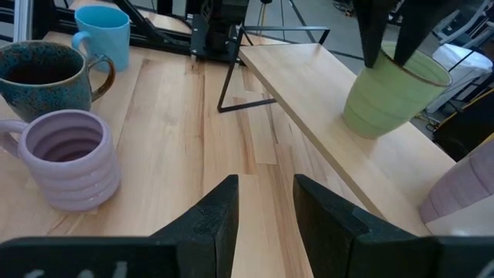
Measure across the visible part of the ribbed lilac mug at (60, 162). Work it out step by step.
Actual size ≈ 11.7 cm
Opposite edges: (52, 112), (69, 210)
Size in pixels = √((69 - 52)² + (210 - 112)²) = 99 px
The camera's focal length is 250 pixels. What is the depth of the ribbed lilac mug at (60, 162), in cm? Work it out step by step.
Distance = focal length × actual size / size in pixels = 250 × 11.7 / 99 = 29.5 cm
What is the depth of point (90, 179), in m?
0.277
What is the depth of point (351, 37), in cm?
334.1
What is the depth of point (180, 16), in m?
0.728
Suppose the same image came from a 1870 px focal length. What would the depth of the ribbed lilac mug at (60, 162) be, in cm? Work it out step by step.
Distance = focal length × actual size / size in pixels = 1870 × 11.7 / 99 = 221.0 cm
